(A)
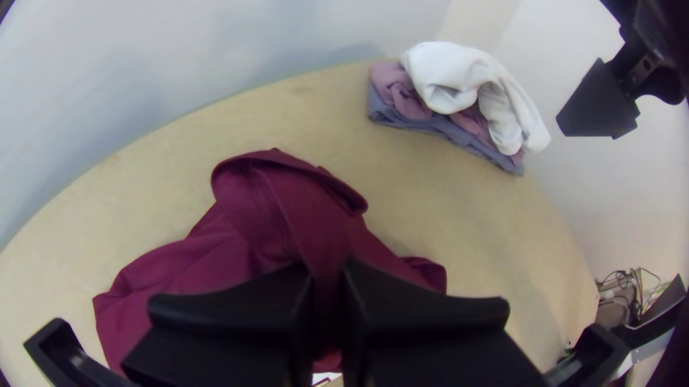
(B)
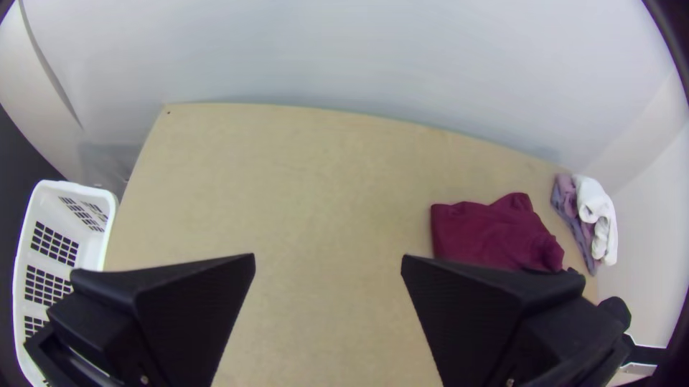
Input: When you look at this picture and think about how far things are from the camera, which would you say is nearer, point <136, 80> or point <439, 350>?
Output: point <439, 350>
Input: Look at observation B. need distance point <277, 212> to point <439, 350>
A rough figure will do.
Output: 316 mm
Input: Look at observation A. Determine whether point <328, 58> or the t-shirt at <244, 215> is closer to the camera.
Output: the t-shirt at <244, 215>
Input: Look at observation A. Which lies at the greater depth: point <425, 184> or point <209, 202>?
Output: point <425, 184>
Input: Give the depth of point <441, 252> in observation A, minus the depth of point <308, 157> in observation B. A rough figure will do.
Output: -155 mm
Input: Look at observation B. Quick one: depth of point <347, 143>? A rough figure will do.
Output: 434 mm
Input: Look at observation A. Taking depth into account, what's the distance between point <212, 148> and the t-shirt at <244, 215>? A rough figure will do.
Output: 220 mm
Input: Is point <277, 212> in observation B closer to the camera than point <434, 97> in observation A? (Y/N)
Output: N
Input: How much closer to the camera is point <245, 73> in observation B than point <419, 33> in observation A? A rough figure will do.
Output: 174 mm
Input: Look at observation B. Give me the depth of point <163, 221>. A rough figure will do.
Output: 331 mm
